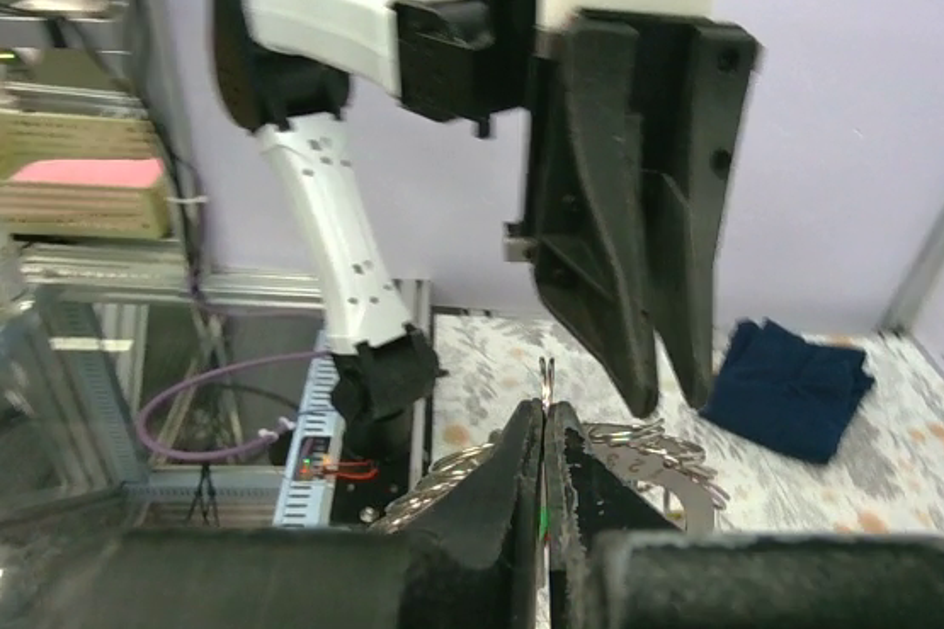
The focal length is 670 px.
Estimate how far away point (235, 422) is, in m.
0.707
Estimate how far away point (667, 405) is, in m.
0.797
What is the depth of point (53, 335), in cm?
78.7
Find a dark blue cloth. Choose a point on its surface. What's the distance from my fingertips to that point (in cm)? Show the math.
Where the fingertips would meet: pixel (547, 413), depth ≈ 14.9 cm
Dark blue cloth: pixel (788, 391), depth ≈ 79.8 cm
Ahead = object depth − fingertip depth = 79.8 − 14.9 = 64.9 cm
Right of the fingertips ≈ 28.6 cm
Down from the fingertips ≈ 5.5 cm
Straight-line distance = √(ahead² + right² + down²) = √(64.9² + 28.6² + 5.5²) = 71.1 cm
